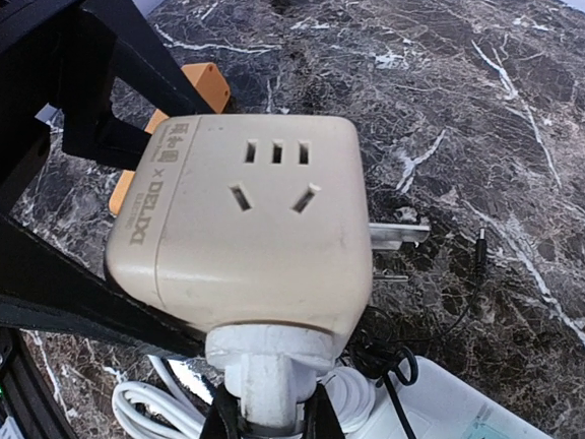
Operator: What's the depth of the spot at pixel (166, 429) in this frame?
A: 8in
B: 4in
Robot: A
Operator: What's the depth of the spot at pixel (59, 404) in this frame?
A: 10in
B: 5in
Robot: A
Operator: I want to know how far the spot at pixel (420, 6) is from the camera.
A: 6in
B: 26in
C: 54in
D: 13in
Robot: D
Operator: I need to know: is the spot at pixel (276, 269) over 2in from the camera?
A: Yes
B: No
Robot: A
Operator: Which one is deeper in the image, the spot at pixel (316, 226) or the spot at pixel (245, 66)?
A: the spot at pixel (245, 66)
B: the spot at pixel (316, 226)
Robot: A
